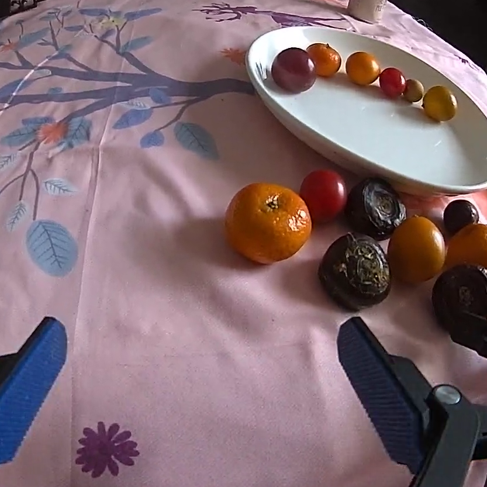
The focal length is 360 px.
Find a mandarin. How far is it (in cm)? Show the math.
Pixel: (268, 230)
Edge pixels: (224, 223), (311, 223)
Size in pixels = 311 - 224 = 87 px
Physical size ≈ 4.6 cm
Distance = focal length · physical size / size in pixels = 360 · 4.6 / 87 = 19.0 cm
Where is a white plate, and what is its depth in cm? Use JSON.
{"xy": [375, 140], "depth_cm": 26.8}
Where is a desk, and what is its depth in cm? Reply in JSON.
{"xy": [142, 176], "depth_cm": 23.0}
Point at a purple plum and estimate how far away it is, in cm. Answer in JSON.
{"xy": [293, 69], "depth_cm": 28.0}
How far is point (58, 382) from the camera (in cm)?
14.4
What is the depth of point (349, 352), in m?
0.10
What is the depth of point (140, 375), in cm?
15.1
